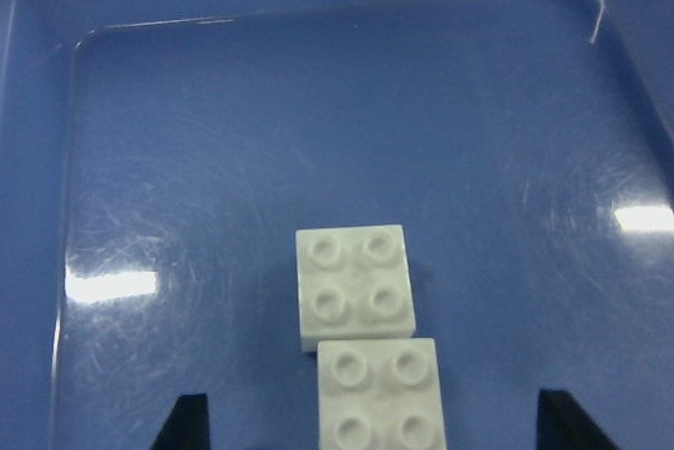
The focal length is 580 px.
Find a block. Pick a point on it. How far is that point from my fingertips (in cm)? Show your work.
Where the fingertips would meet: pixel (371, 413), depth ≈ 16.0 cm
Block: pixel (379, 393), depth ≈ 15.0 cm
Ahead = object depth - fingertip depth = 15.0 - 16.0 = -1.0 cm
Right of the fingertips ≈ 0.1 cm
Down from the fingertips ≈ -0.9 cm
Distance = √(ahead² + right² + down²) = √((-1.0)² + 0.1² + (-0.9)²) = 1.3 cm
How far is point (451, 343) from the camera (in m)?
0.175
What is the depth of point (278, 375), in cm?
16.9
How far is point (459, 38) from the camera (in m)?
0.231
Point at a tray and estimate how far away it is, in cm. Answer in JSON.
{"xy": [484, 76], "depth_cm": 22.2}
